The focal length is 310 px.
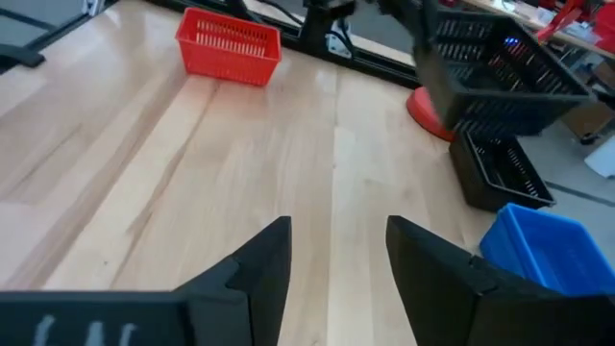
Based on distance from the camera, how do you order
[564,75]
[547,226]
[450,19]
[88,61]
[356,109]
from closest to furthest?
[564,75] → [450,19] → [547,226] → [88,61] → [356,109]

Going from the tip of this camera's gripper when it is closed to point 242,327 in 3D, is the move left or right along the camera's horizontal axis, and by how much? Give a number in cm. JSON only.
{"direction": "left", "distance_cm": 2.2}

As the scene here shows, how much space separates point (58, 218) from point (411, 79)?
0.631 m

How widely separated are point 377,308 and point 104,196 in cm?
29.0

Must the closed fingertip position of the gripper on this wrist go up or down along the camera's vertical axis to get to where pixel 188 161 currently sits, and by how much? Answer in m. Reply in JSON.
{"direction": "up", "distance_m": 0.035}

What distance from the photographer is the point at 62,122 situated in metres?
0.344

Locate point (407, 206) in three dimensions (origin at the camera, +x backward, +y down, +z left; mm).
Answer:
(-422, 41, -133)

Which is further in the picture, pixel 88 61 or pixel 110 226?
pixel 88 61

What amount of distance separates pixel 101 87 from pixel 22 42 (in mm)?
124

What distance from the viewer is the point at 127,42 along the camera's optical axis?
47.7 cm

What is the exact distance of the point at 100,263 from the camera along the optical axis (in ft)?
0.857

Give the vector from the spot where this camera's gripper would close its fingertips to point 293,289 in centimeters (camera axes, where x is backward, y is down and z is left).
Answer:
(-18.8, 9.0, 2.6)

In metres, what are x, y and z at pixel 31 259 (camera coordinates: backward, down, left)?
(-0.248, 0.067, 0.223)

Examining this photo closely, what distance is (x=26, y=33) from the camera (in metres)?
0.421

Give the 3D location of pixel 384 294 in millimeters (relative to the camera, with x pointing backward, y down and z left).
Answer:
(-323, 123, -78)

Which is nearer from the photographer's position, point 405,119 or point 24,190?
point 24,190

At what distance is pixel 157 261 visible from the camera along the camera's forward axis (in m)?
0.276

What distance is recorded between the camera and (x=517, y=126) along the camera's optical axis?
285 millimetres

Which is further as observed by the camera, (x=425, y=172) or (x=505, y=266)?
(x=425, y=172)

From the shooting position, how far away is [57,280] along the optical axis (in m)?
0.244

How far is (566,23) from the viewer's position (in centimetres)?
54.3

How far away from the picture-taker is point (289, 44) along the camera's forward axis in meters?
0.619

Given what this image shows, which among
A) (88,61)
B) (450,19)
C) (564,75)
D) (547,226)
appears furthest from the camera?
(88,61)

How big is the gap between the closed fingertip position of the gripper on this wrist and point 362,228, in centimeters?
27.2

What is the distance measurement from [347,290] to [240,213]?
136 mm

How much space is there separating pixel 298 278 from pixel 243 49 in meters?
0.410

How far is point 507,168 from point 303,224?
37.6cm
